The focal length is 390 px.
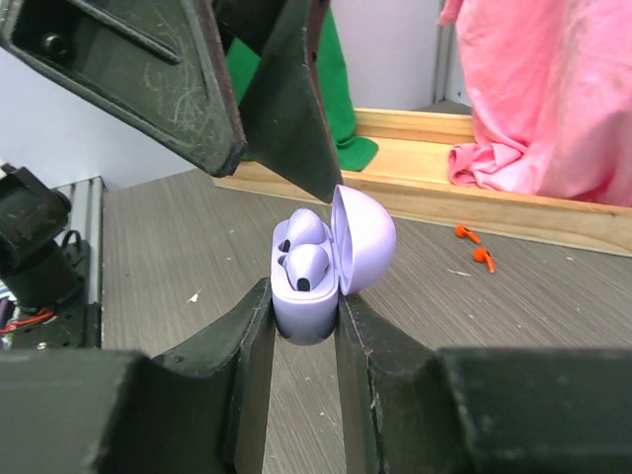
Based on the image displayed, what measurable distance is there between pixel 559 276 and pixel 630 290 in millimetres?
61

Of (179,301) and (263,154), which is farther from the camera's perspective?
(179,301)

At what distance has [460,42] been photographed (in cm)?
53.6

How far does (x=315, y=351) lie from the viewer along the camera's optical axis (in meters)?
0.360

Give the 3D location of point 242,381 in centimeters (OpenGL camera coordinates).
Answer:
(-1.4, -2.8, -7.8)

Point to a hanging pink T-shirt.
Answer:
(553, 99)

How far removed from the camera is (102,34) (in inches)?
4.63

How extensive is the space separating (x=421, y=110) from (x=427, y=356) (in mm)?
842

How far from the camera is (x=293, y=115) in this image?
0.623 ft

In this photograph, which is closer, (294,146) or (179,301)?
(294,146)

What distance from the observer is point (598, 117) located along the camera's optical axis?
13.93 inches

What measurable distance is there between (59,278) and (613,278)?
22.92 inches

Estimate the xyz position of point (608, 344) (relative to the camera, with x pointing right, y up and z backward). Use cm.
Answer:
(26.0, -9.0, -33.5)

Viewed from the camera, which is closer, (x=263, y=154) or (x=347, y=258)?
(x=347, y=258)

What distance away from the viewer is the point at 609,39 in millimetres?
337

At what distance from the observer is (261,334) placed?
4.07 inches

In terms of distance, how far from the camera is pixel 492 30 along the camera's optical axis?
19.57 inches

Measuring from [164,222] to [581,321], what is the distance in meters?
0.513
